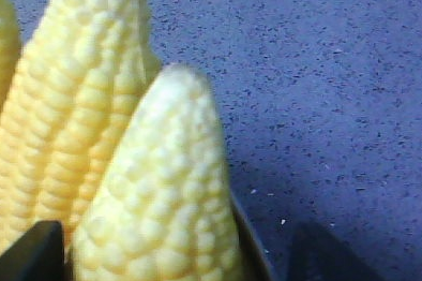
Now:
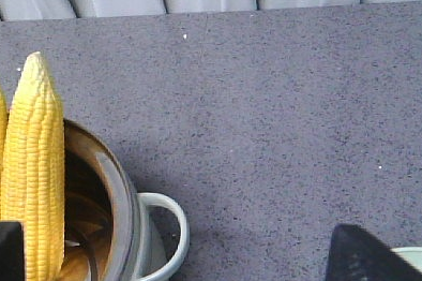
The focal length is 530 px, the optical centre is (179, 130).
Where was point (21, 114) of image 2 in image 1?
[34, 113]
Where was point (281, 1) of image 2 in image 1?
out of view
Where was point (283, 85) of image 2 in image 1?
out of view
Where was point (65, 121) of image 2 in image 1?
hidden
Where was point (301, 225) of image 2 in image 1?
out of view
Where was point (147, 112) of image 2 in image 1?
[338, 76]
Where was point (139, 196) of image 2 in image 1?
out of view
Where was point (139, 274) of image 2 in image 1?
out of view
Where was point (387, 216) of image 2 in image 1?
out of view
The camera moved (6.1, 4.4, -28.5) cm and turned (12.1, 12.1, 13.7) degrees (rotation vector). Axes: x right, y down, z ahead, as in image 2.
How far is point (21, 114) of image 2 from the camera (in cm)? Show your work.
Match in image 1: (34, 113)
Lens distortion: small
Without the rotation = (34, 113) rotated by (-12.1, -12.1, -13.7) degrees = (-86, 282)
Disparity in y = 282 - 114 = 168 px
Pixels from centre = 282 - 130 = 152 px
Depth = (focal length · move down - pixels from centre · move ahead) / disparity = (530 · 4.4 - 152 · (-28.5)) / 168 = (2332 - (-4332)) / 168 = 6664 / 168 = 39.7 cm
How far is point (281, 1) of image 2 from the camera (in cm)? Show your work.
Match in image 1: out of view, so can't triangulate
Depth ≈ 69.3 cm
